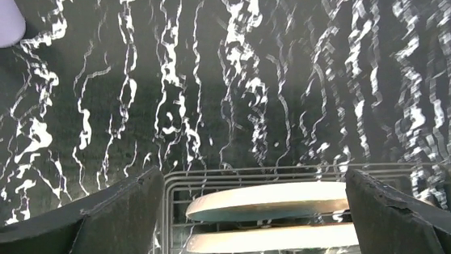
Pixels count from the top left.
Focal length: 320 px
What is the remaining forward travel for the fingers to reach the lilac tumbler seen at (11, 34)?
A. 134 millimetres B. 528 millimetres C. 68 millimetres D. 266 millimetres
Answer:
D
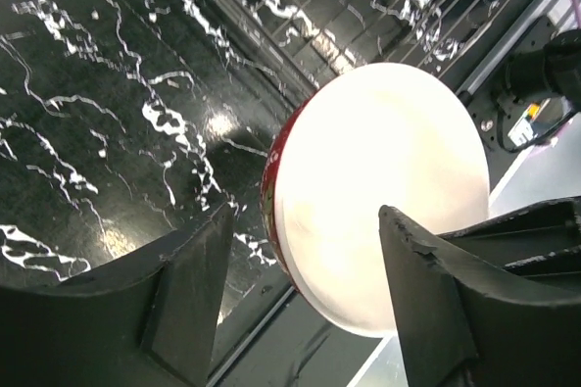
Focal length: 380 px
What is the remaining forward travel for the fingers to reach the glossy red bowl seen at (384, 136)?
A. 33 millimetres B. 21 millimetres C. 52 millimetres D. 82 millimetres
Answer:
C
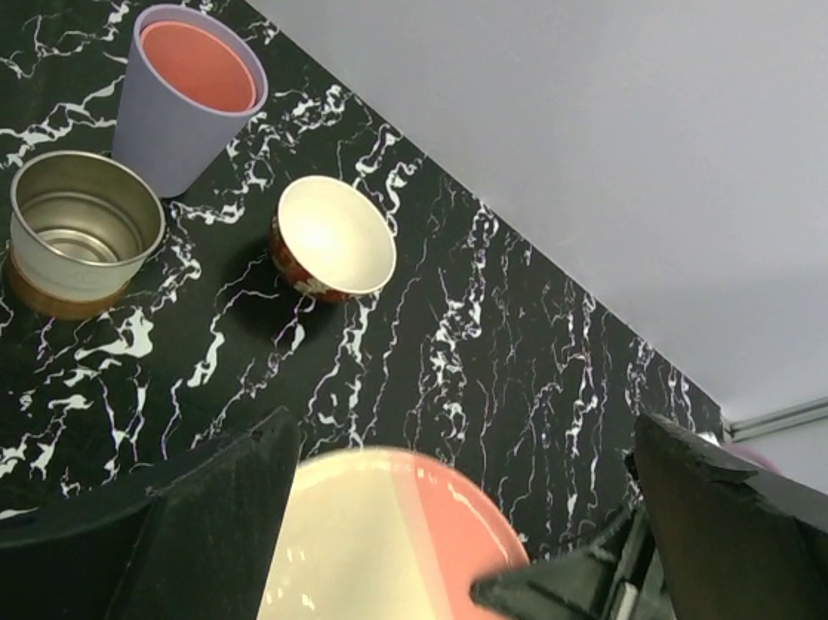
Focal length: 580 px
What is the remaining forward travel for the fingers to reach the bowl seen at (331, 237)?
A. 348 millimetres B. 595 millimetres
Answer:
A
